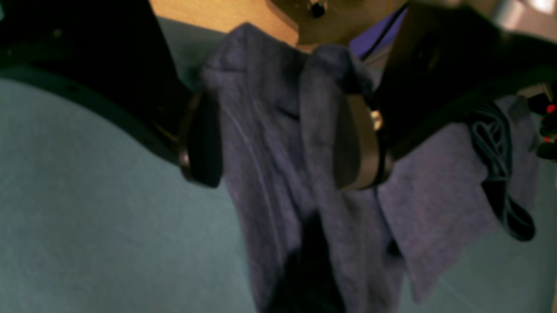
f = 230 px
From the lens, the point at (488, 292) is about 0.28 m away.
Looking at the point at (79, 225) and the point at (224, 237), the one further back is the point at (224, 237).
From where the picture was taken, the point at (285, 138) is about 0.14 m away.
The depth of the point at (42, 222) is 0.09 m.
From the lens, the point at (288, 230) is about 0.14 m away.
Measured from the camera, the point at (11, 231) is 0.09 m away.
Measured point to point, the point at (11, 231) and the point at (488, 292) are 0.43 m apart.
